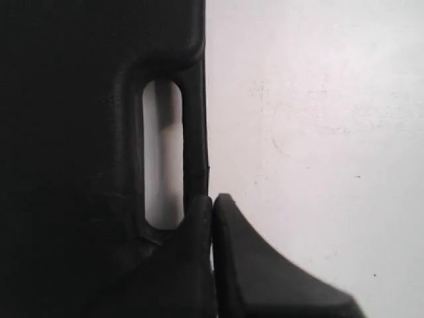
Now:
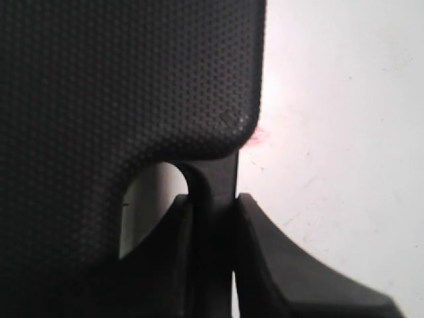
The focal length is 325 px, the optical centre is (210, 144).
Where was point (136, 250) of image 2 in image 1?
on the gripper
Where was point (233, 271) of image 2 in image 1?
on the gripper
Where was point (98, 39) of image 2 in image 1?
out of view
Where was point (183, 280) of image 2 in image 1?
on the gripper
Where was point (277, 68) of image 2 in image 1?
out of view
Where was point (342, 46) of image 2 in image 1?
out of view
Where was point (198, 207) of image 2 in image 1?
on the gripper
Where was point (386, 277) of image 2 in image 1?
out of view
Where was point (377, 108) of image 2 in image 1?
out of view
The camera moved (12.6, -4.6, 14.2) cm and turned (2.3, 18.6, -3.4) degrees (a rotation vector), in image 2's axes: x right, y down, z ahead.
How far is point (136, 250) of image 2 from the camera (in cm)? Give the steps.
In image 1: it moves with the camera, so can't triangulate
Depth by eye ≈ 7.9 cm
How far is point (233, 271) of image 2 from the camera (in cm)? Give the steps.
In image 1: it moves with the camera, so can't triangulate
Depth by eye ≈ 10.2 cm
